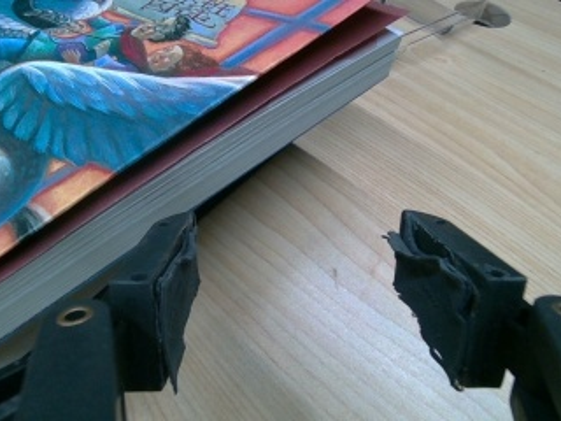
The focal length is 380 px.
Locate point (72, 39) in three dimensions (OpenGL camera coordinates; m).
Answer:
(-0.076, 0.062, -0.135)

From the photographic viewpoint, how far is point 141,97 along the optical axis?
11.0 centimetres

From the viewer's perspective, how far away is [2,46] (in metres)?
0.13

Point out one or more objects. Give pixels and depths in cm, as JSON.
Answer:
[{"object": "illustrated book", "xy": [72, 132], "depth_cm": 10.3}]

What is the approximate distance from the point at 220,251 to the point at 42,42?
0.11 m

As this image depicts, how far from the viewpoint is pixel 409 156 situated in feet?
0.72

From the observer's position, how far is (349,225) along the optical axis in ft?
0.62

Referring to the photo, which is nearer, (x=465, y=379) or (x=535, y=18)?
(x=465, y=379)

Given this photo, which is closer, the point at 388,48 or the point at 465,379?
the point at 465,379

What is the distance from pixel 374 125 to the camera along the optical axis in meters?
0.23

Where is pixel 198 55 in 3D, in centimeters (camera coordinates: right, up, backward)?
(-2.6, 5.0, -12.2)

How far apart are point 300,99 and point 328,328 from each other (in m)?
0.09

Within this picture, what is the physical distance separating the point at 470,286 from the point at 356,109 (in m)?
0.18

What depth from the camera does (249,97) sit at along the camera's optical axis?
119 mm

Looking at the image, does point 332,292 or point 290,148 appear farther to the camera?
point 290,148

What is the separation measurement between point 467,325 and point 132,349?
64 millimetres

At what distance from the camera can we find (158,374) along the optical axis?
0.07m

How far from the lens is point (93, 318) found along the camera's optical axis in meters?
0.06
